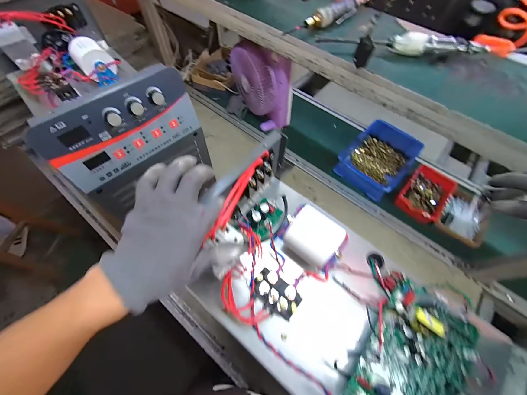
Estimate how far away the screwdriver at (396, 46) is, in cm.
53.1
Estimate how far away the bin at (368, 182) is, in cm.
84.2
